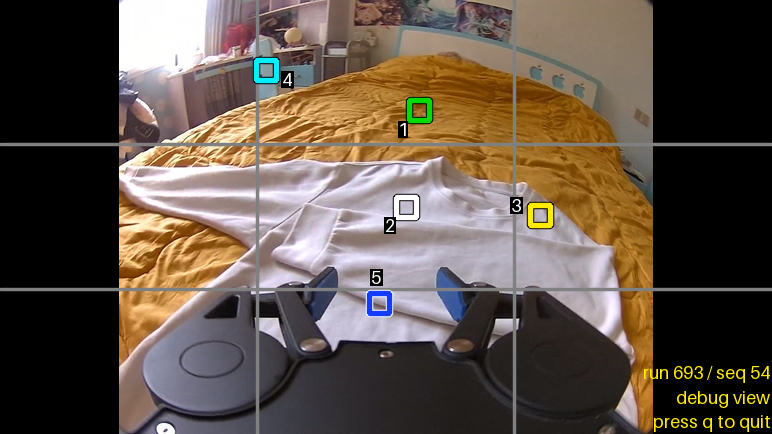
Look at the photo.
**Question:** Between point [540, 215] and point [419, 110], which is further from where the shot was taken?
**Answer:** point [419, 110]

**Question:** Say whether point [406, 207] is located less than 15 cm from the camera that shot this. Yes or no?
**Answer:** no

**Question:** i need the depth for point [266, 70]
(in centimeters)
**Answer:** roughly 99.8 cm

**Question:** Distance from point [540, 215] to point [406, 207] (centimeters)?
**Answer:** roughly 23.1 cm

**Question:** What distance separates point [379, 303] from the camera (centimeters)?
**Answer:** roughly 23.1 cm

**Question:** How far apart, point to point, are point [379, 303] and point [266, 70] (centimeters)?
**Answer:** roughly 127.8 cm

